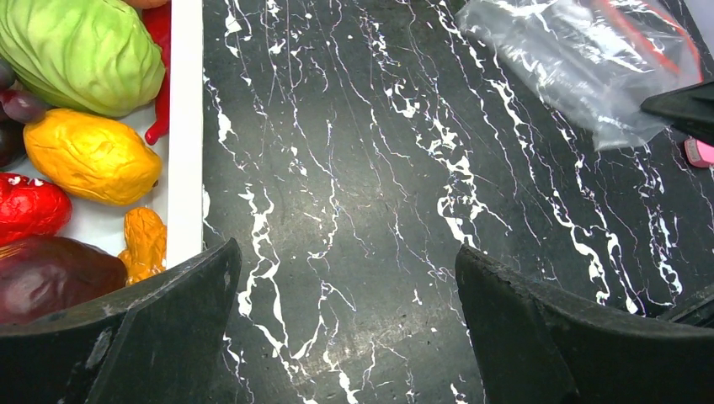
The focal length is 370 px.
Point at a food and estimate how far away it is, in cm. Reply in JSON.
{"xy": [90, 153], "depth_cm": 24.8}
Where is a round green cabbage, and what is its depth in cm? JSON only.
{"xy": [80, 50], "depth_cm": 23.0}
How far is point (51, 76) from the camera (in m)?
0.235
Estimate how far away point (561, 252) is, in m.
0.404
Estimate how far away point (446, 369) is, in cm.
34.4
